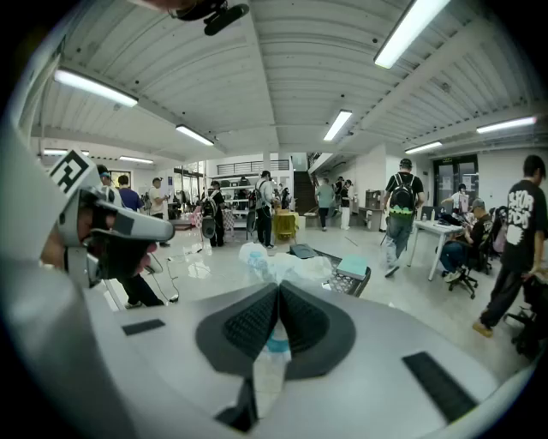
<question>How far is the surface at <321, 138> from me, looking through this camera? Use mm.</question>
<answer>3584</answer>
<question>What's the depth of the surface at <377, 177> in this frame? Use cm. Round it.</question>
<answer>358</answer>
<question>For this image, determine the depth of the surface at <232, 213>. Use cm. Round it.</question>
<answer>353</answer>
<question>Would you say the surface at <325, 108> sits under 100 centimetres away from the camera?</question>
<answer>no</answer>
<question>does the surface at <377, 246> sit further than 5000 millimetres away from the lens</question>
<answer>no</answer>
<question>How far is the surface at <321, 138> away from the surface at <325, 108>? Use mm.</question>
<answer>1591</answer>
